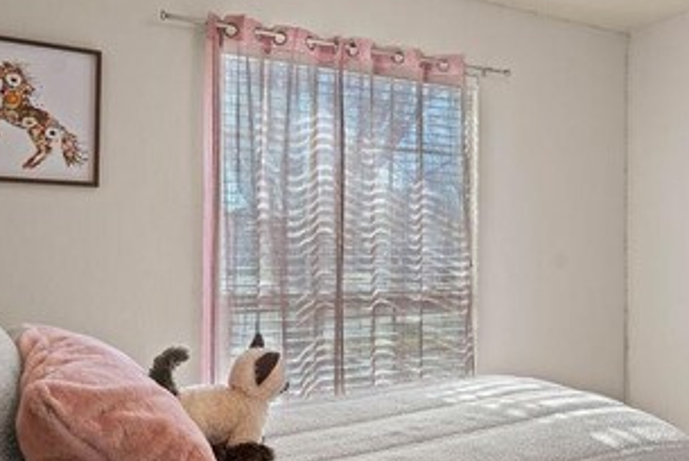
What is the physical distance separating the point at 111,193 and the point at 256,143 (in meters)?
0.58

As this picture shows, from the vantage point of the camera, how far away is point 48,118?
278 cm

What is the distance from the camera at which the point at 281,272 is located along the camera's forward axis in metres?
2.94

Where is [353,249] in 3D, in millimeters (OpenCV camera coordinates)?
(57, 90, 3066)

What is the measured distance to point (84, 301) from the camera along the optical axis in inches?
110

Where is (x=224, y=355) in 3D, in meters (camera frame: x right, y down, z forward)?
(-0.46, 0.51, 2.86)

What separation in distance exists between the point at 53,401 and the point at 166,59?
197cm

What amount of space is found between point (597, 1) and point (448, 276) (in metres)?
1.59

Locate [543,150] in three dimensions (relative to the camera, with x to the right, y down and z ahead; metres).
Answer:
(1.08, -0.43, 3.53)

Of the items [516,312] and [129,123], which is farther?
[516,312]

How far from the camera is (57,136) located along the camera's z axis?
2.79 meters

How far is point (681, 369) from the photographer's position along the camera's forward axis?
129 inches

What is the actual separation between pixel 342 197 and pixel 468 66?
3.25 feet

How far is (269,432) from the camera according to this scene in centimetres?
186

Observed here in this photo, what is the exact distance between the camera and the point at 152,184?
9.49 ft

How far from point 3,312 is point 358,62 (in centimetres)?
170

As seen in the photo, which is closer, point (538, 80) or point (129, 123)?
point (129, 123)

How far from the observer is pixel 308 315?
2.98 metres

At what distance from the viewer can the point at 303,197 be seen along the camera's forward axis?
9.85 ft

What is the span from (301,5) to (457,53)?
0.78 meters
